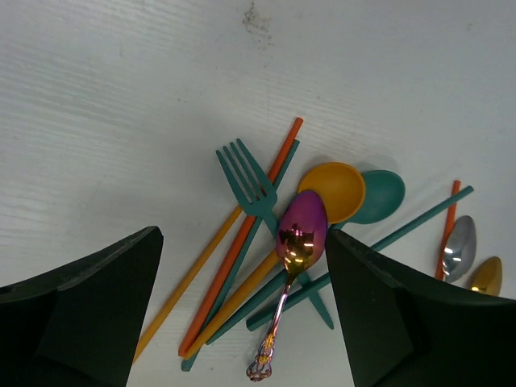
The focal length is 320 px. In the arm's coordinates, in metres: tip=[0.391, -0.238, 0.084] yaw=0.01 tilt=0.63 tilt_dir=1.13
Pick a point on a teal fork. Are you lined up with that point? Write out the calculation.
Teal fork: pixel (260, 199)
Spot straight below the gripper: (220, 198)
Gap right in the image ≈ 0.023 m
Gap up in the image ≈ 0.000 m
Image right, in the arm's axes = (cos(yaw), sin(yaw)) = (cos(0.01), sin(0.01)) = (1.000, 0.010)
Image up, in the arm's axes = (-sin(yaw), cos(yaw)) = (-0.010, 1.000)
Move = gap right × image right + gap up × image up = 0.023 × (1.000, 0.010) + 0.000 × (-0.010, 1.000) = (0.023, 0.000) m
New position = tip + move = (0.391, -0.238) + (0.023, 0.000) = (0.414, -0.238) m
Length of the move = √(0.023² + 0.000²) = 0.023 m
Lined up (within 0.02 m)? 0.023 ≥ 0.02, so no
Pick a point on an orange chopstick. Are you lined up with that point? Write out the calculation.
Orange chopstick: pixel (231, 254)
Spot straight below the gripper: (220, 198)
Gap right in the image ≈ 0.006 m
Gap up in the image ≈ -0.039 m
Image right, in the arm's axes = (cos(yaw), sin(yaw)) = (cos(0.01), sin(0.01)) = (1.000, 0.010)
Image up, in the arm's axes = (-sin(yaw), cos(yaw)) = (-0.010, 1.000)
Move = gap right × image right + gap up × image up = 0.006 × (1.000, 0.010) + (-0.039) × (-0.010, 1.000) = (0.006, -0.039) m
New position = tip + move = (0.391, -0.238) + (0.006, -0.039) = (0.397, -0.277) m
Length of the move = √(0.006² + (-0.039)²) = 0.039 m
Lined up (within 0.02 m)? 0.039 ≥ 0.02, so no
